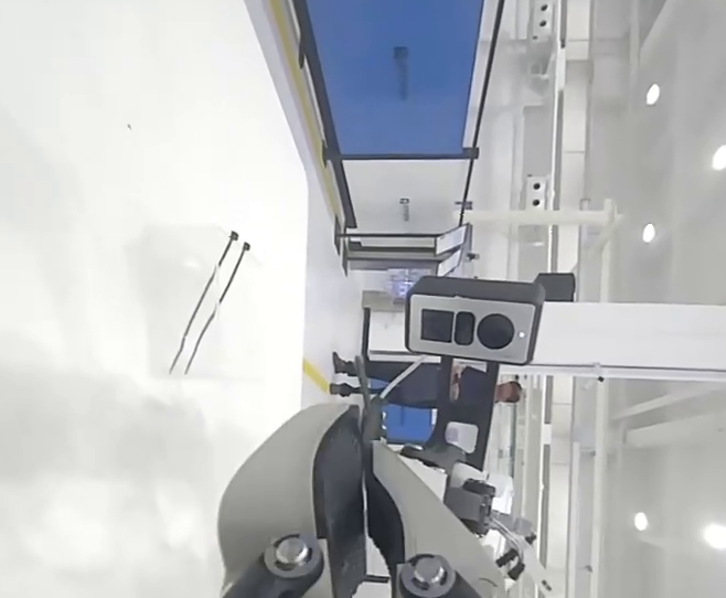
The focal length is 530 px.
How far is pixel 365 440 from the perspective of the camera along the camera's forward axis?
4.78 inches

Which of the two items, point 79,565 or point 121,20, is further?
point 121,20

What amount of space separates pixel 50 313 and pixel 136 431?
93 millimetres

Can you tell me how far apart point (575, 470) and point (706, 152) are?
2.662 metres

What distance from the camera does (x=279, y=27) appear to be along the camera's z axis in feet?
8.194

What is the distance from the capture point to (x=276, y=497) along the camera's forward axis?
0.097 metres

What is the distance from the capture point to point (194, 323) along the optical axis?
0.388m

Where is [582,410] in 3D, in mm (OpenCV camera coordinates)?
(2073, 1038, 4585)

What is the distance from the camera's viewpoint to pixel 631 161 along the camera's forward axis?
4.768 meters

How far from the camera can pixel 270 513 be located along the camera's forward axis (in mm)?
95

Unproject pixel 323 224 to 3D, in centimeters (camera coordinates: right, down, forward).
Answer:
(-23.6, -42.1, 327.0)

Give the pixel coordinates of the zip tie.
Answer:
[214,283]

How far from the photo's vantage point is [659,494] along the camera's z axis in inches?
148.80

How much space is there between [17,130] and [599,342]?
3707mm

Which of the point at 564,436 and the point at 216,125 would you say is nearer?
the point at 216,125

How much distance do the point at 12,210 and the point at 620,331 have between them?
12.258 ft

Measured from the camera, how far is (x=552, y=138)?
4654mm

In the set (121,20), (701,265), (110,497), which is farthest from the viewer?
(701,265)
